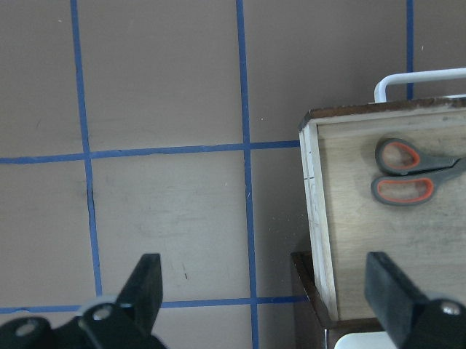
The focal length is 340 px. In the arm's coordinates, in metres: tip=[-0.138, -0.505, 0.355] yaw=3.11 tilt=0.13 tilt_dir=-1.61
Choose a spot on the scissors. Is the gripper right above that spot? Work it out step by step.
Scissors: at (418, 172)
Going straight down, the gripper lands at: (252, 182)
Gap right in the picture ~ 0.188 m
Gap up in the picture ~ 0.020 m
Picture right, in the arm's axes = (cos(yaw), sin(yaw)) = (cos(3.11), sin(3.11)) = (-1.000, 0.032)
Picture up, in the arm's axes = (-sin(yaw), cos(yaw)) = (-0.032, -1.000)
Move = gap right * picture right + gap up * picture up = 0.188 * (-1.000, 0.032) + 0.020 * (-0.032, -1.000) = (-0.189, -0.014) m
New position = tip + move = (-0.138, -0.505) + (-0.189, -0.014) = (-0.327, -0.519) m
Length of the move = sqrt((-0.189)**2 + (-0.014)**2) = 0.190 m
Lined up (within 0.02 m)? 0.190 >= 0.02, so no
